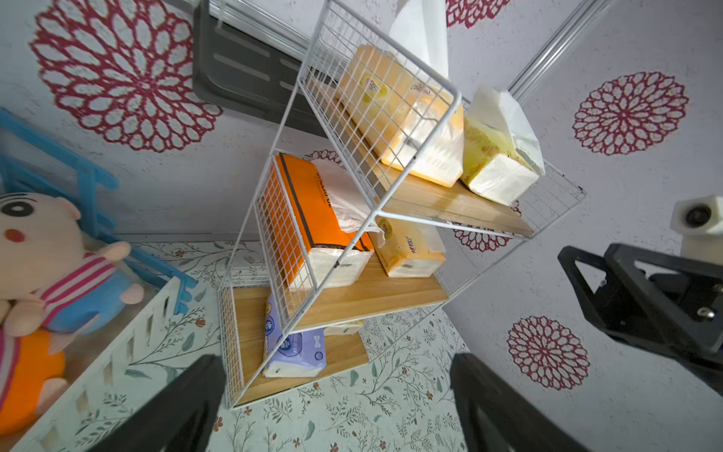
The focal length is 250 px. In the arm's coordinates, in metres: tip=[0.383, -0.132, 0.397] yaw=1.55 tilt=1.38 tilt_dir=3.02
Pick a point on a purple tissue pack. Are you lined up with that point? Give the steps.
Purple tissue pack: at (299, 356)
Where the gripper would land if lowered straight down: below the image
Error right in the image ~ 0.099 m
Error up in the image ~ 0.156 m
Image right, in the arm's axes = (cos(yaw), sin(yaw)) = (cos(1.55), sin(1.55)) = (0.021, 1.000)
Image up, in the arm's axes = (-sin(yaw), cos(yaw)) = (-1.000, 0.021)
Move = error right * image right + error up * image up = 0.099 * (0.021, 1.000) + 0.156 * (-1.000, 0.021) = (-0.154, 0.102) m
New position = tip + move = (0.383, -0.132) + (-0.154, 0.102) = (0.229, -0.030) m
Length of the move = sqrt((-0.154)**2 + 0.102**2) = 0.185 m
Lined up (within 0.02 m)? 0.185 >= 0.02, so no
